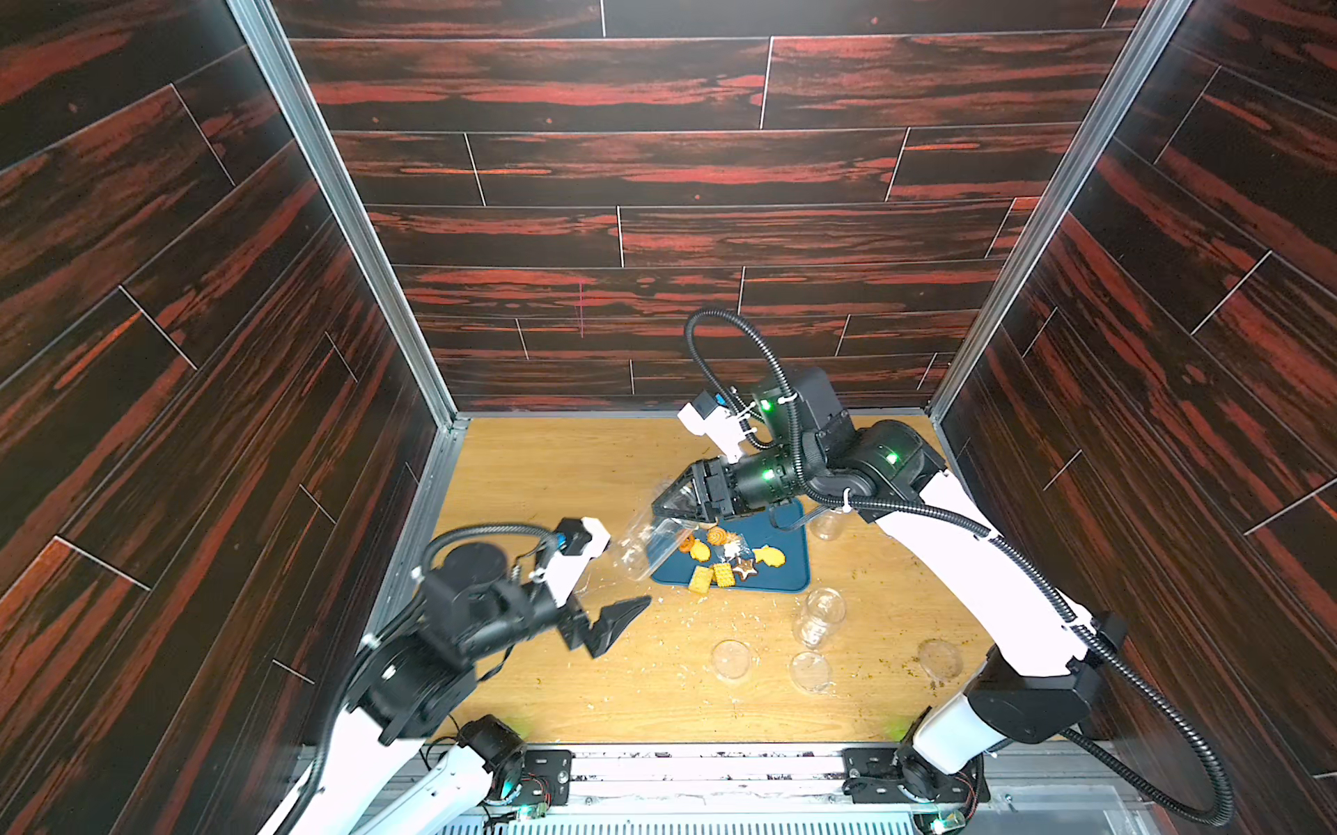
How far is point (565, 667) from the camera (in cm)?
86.2
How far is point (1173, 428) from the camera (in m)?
0.667
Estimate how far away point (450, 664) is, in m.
0.485
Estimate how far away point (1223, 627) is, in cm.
61.3
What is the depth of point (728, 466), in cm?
54.2
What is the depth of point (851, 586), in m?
0.938
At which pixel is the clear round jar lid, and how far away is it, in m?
(945, 665), 0.856 m
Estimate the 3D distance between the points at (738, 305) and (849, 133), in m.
0.334
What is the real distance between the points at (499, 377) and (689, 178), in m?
0.602
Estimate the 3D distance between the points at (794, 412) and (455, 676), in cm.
38.8
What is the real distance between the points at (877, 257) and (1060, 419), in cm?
41.6
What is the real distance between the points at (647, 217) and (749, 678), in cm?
79.6
